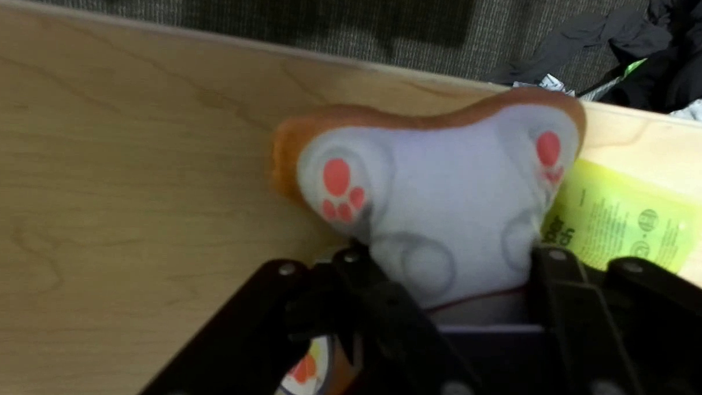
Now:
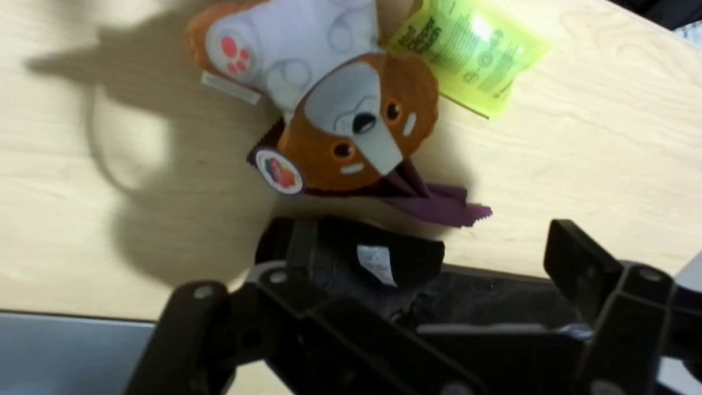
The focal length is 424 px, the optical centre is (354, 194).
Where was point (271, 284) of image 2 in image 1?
on the gripper
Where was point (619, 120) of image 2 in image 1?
out of view
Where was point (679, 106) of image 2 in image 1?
out of view
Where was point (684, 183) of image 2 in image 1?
out of view
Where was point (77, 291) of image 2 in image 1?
out of view
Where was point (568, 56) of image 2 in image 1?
out of view
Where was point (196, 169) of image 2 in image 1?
out of view
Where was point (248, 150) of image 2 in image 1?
out of view
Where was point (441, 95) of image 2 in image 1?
hidden
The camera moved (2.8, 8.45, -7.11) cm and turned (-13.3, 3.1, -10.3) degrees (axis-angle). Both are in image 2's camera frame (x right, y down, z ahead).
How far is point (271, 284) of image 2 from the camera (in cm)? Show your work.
In image 1: it moves with the camera, so can't triangulate
Depth ≈ 11.2 cm
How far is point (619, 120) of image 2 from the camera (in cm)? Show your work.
In image 1: out of view, so can't triangulate
Depth ≈ 34.0 cm
